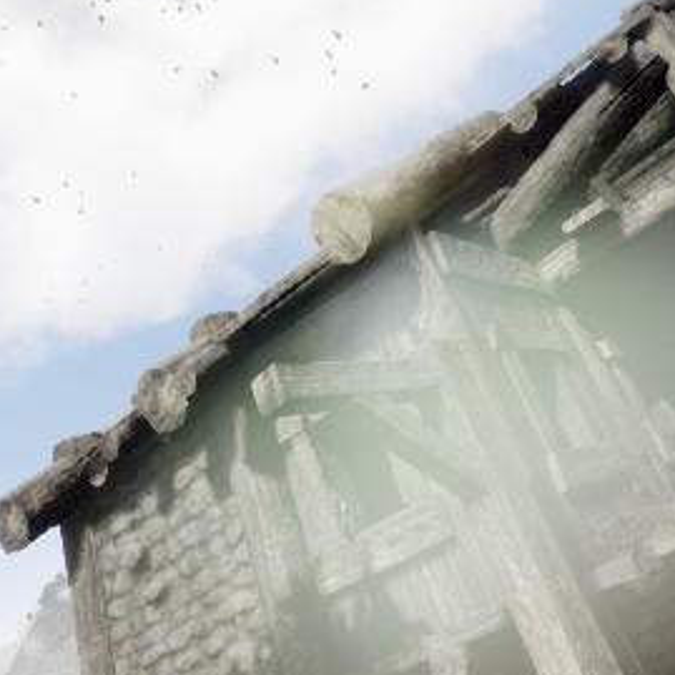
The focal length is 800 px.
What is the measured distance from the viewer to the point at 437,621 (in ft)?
20.2

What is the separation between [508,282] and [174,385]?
10.4ft

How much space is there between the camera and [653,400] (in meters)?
9.14

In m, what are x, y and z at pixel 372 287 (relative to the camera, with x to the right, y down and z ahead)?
(0.30, -0.44, 6.66)

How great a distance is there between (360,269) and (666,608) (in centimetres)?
539

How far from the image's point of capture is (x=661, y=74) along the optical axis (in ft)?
25.1

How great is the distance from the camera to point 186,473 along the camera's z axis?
26.0ft

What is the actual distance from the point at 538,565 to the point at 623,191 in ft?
39.1

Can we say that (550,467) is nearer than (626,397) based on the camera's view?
Yes

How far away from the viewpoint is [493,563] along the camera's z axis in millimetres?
4490

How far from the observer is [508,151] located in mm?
11019

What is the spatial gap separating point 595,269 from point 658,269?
104cm

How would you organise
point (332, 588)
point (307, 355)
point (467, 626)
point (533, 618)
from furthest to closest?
1. point (307, 355)
2. point (332, 588)
3. point (467, 626)
4. point (533, 618)

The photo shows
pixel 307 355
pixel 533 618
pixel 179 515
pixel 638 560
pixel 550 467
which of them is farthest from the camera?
pixel 179 515

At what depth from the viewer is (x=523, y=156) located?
1088 cm

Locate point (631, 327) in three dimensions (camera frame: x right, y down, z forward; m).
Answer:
(3.68, -0.16, 9.90)

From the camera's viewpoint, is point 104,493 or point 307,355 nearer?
point 307,355

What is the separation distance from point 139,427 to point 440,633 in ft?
11.2

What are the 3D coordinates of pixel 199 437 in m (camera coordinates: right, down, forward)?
(-1.29, 0.91, 7.85)

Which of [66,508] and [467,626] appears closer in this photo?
[467,626]

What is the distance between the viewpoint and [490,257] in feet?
24.7

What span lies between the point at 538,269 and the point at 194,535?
14.1 ft

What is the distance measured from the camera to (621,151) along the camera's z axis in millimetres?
12491
